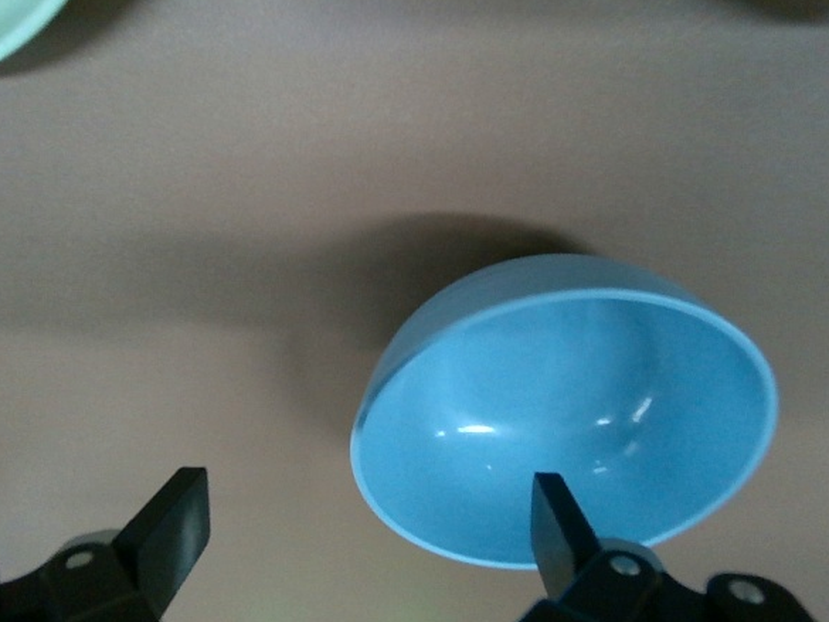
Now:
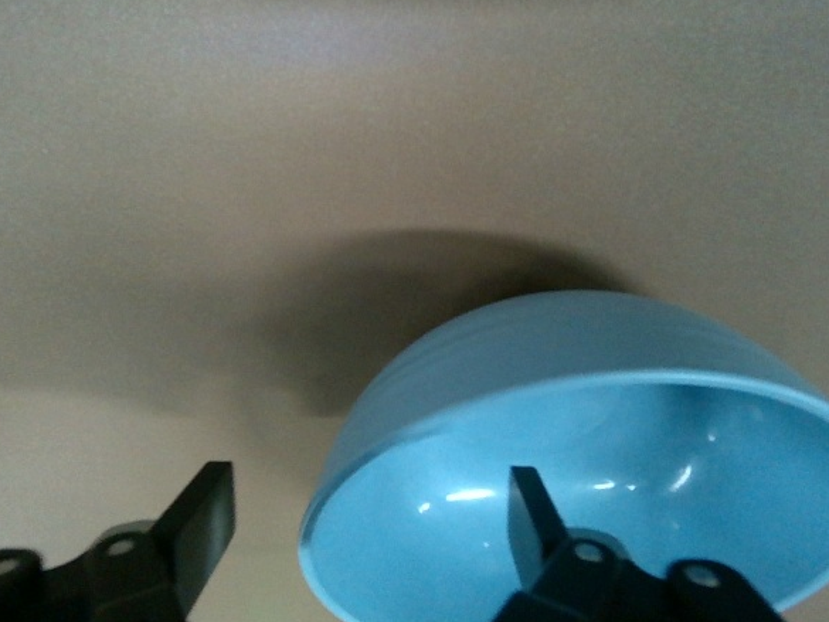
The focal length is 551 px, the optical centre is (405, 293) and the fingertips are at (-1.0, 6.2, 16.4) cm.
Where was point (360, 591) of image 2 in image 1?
[392, 488]
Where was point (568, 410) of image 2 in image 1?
[553, 358]
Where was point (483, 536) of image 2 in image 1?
[486, 462]
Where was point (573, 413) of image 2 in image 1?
[556, 360]
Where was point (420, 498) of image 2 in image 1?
[436, 426]
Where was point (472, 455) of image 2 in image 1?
[476, 400]
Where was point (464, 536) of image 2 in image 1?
[471, 459]
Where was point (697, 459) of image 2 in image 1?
[653, 390]
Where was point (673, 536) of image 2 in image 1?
[636, 457]
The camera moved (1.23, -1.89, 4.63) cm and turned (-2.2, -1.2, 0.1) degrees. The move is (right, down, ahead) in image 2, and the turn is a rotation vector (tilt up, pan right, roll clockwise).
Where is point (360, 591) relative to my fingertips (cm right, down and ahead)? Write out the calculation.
Same point in image 1: (392, 488)
Lens distortion: small
Corrected for the turn = (392, 488) rotated by (2.2, 1.2, -0.1) degrees = (404, 464)
Shift in y = 464 - 591 = -127 px
Pixels from centre = 464 - 293 = 171 px
Depth = (focal length * move down - pixels from centre * move ahead) / shift = (551 * (-1.89) - 171 * 4.63) / (-127) = (-1041.39 - 791.73) / (-127) = -1833.12 / (-127) = 14.4 cm
Right of the camera = (x - centre x) * depth / focal length = (360 - 405) * 14.4 / 551 = -1.2 cm
Down from the camera = (y - centre y) * depth / focal length = (591 - 293) * 14.4 / 551 = 7.8 cm
Offset = (right, down, depth) - fingertips = (-1.2, 7.8, 14.4) - (-1.0, 6.2, 16.4) = (-0.2, 1.6, -2.0) cm
Between the fingers? maybe
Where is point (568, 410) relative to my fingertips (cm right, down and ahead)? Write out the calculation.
Same point in image 1: (553, 358)
Lens distortion: small
Corrected for the turn = (553, 358) rotated by (2.2, 1.2, -0.1) degrees = (565, 337)
Shift in y = 337 - 410 = -73 px
Pixels from centre = 337 - 293 = 44 px
Depth = (focal length * move down - pixels from centre * move ahead) / shift = (551 * (-1.89) - 44 * 4.63) / (-73) = (-1041.39 - 203.72) / (-73) = -1245.11 / (-73) = 17.1 cm
Right of the camera = (x - centre x) * depth / focal length = (568 - 405) * 17.1 / 551 = 5.1 cm
Down from the camera = (y - centre y) * depth / focal length = (410 - 293) * 17.1 / 551 = 3.6 cm
Offset = (right, down, depth) - fingertips = (5.1, 3.6, 17.1) - (-1.0, 6.2, 16.4) = (6.1, -2.6, 0.7) cm
Between the fingers? no
